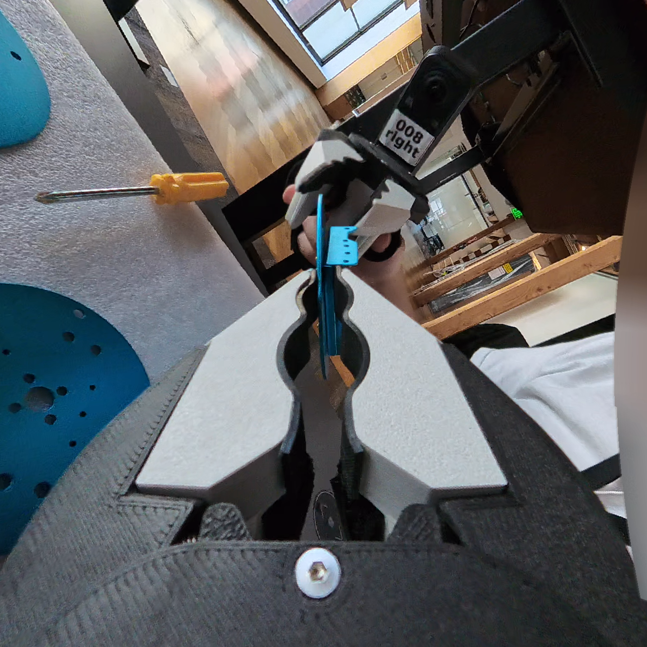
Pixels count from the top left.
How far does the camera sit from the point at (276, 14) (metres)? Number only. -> 4.55
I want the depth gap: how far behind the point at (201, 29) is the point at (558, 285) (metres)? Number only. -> 0.45
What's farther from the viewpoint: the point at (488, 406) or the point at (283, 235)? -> point at (283, 235)
